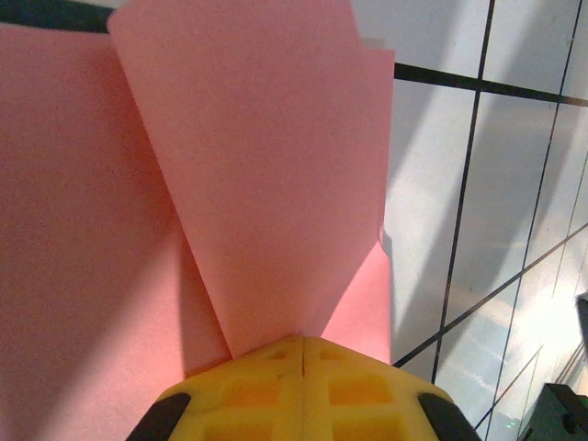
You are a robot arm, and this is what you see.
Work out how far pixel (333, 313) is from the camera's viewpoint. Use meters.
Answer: 0.101 meters
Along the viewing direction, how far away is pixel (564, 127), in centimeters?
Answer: 20.9 centimeters
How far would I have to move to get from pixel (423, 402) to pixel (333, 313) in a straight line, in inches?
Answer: 1.6 inches
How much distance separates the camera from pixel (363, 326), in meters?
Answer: 0.113 meters
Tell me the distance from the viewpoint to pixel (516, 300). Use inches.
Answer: 8.9 inches
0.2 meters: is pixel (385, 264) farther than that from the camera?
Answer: No
